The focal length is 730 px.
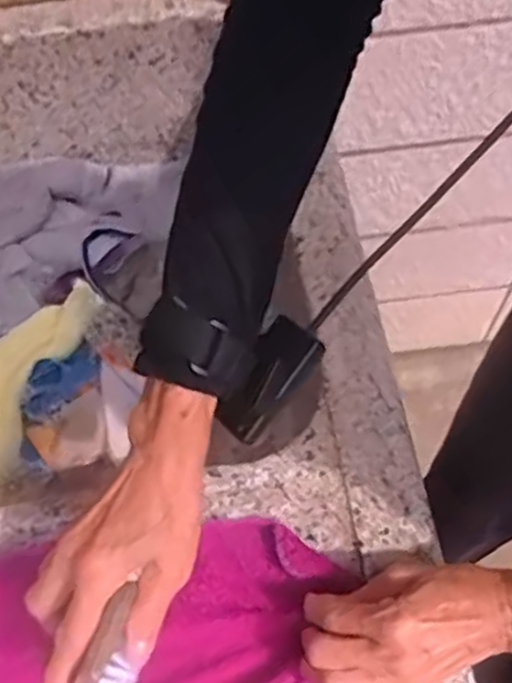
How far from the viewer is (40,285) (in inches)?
31.16

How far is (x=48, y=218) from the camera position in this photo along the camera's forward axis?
2.712 ft

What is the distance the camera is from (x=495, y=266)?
1227mm

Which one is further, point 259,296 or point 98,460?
point 98,460

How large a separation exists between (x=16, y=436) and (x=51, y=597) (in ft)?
1.106

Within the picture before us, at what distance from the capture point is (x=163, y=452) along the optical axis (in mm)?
370

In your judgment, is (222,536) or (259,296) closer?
(259,296)

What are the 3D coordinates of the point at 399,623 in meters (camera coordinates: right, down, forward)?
(0.076, 0.149, 0.370)

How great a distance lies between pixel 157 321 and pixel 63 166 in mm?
514

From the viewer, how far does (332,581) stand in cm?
44.9

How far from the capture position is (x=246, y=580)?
0.461 m

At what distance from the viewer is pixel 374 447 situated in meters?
0.505

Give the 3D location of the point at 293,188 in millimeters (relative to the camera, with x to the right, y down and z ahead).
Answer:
(16, -70, 387)

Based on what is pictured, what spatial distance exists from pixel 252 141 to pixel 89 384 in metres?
0.407

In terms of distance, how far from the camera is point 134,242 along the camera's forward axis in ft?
2.726

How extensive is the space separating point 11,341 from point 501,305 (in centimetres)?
85.0

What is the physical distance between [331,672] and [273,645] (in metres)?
0.056

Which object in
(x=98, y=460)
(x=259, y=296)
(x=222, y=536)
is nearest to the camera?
(x=259, y=296)

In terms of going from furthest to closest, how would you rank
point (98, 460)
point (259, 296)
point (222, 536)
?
point (98, 460) > point (222, 536) > point (259, 296)

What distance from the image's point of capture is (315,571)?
44.8cm

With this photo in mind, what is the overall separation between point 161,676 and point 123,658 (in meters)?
0.079

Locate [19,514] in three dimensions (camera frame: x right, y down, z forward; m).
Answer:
(-0.170, 0.124, 0.499)
